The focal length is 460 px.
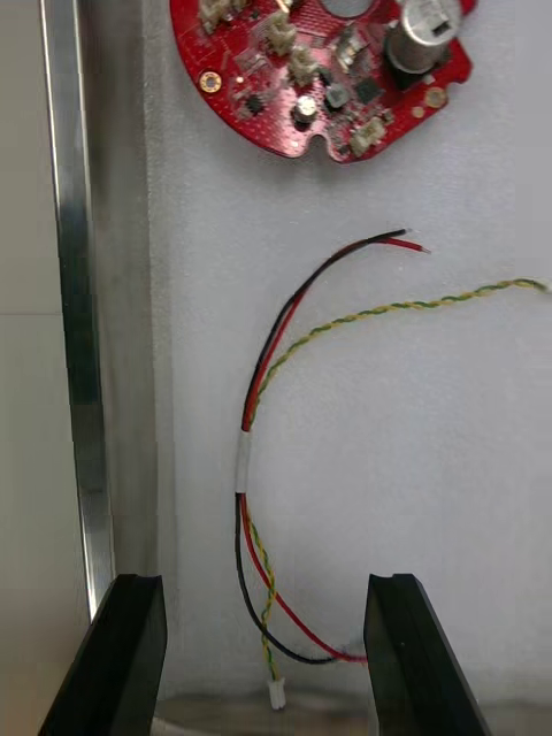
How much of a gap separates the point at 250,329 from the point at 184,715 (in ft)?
0.49

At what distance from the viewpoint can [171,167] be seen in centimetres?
15.6

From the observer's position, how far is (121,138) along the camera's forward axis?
0.14m

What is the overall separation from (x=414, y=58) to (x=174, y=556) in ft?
0.62

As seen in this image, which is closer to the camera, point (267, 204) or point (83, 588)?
point (267, 204)

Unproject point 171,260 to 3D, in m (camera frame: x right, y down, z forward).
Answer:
(-0.034, -0.038, 0.162)

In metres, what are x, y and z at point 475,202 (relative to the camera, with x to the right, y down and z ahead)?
(0.069, -0.054, 0.148)

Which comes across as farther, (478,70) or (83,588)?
(83,588)

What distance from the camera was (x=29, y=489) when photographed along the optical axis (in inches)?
7.62

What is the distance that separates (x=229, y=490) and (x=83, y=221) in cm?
10.7

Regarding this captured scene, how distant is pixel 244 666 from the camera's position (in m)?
0.18

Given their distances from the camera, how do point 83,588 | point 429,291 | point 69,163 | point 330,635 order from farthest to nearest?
point 83,588, point 330,635, point 429,291, point 69,163

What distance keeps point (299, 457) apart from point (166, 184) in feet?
0.36

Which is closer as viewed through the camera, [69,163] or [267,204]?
[69,163]

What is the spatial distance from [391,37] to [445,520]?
0.523 feet

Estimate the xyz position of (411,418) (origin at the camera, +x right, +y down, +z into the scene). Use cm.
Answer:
(5.2, 1.8, 16.3)

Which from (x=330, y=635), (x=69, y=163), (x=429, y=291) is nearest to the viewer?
(x=69, y=163)

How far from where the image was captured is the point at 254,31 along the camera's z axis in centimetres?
13.3

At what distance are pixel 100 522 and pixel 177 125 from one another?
138 mm

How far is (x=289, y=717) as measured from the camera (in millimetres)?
171

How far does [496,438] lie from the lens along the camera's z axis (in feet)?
0.53

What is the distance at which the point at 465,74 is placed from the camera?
0.450 ft

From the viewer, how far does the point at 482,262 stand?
15.1 cm
